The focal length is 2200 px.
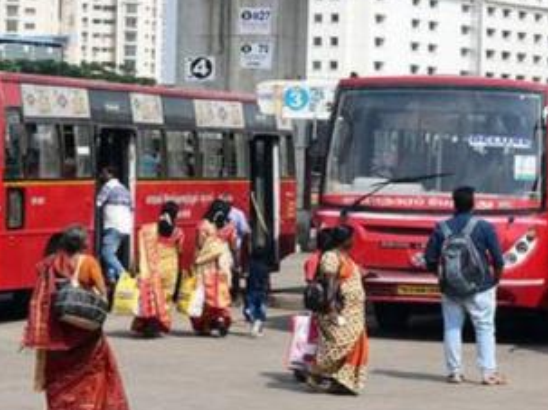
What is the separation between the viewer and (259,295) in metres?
20.4

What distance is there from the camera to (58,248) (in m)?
12.8

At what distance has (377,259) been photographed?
1973 cm

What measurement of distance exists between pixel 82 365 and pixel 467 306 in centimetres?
435

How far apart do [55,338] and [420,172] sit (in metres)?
7.78

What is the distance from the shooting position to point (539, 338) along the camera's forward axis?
20599 mm

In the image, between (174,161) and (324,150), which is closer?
(324,150)

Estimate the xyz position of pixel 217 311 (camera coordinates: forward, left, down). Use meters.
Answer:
(19.94, 0.51, 0.97)

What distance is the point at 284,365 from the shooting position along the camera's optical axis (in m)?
17.4

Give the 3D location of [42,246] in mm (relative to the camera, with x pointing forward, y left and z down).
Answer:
(21676, 2267, 408)

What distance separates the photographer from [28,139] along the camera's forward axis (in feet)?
70.7

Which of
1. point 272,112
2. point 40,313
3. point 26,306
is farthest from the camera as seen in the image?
point 272,112

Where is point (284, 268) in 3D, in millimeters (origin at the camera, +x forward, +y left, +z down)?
(30769, -152, 885)

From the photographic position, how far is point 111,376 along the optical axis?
1267 cm

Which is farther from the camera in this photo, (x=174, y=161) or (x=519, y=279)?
(x=174, y=161)

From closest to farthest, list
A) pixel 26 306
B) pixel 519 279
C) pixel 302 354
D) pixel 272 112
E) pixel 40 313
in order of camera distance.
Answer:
pixel 40 313
pixel 302 354
pixel 519 279
pixel 26 306
pixel 272 112

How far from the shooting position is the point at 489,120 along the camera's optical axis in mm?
19828

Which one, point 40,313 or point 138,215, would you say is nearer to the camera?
point 40,313

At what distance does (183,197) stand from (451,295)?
32.3ft

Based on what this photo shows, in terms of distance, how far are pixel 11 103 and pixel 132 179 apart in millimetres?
3393

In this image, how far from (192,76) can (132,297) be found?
13561 mm

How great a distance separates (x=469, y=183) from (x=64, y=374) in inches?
305

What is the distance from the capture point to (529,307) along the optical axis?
19670 millimetres
